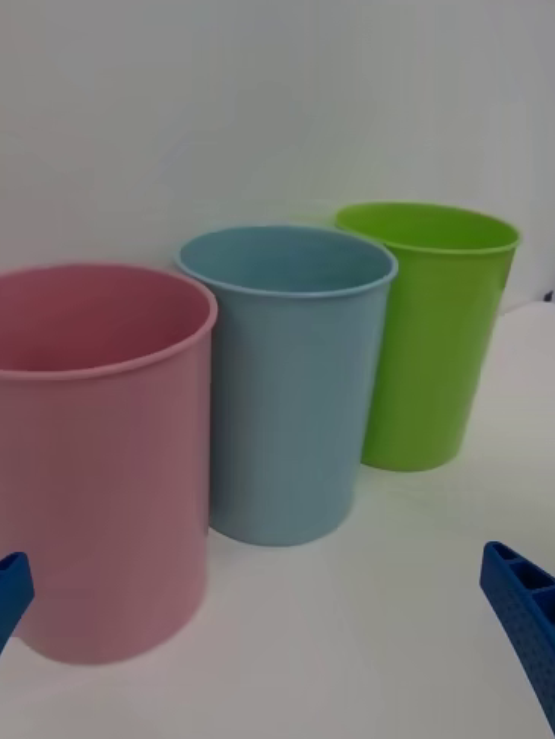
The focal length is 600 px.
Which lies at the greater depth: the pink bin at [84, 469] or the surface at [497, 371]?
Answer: the surface at [497, 371]
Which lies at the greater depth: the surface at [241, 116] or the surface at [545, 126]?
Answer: the surface at [545, 126]
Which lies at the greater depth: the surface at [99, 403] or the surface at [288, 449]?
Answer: the surface at [288, 449]
